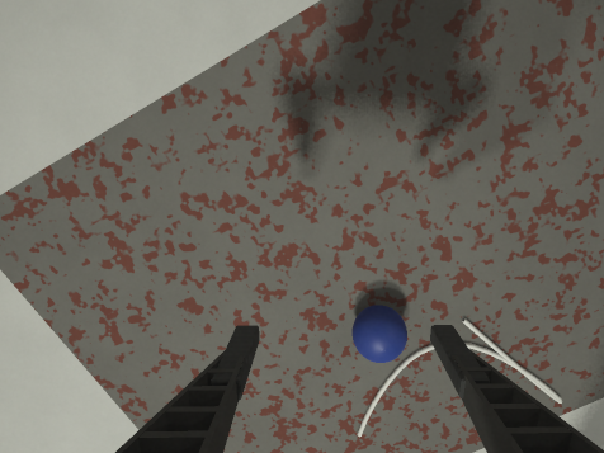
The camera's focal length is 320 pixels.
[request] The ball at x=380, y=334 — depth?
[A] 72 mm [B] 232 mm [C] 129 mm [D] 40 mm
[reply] B
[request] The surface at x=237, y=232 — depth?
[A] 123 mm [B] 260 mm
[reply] B
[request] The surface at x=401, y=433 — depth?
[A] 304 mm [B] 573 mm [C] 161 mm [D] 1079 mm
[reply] A
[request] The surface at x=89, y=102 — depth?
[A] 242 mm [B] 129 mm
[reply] A
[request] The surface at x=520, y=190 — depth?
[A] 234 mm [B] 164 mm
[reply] A
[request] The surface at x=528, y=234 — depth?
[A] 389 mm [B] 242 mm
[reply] B
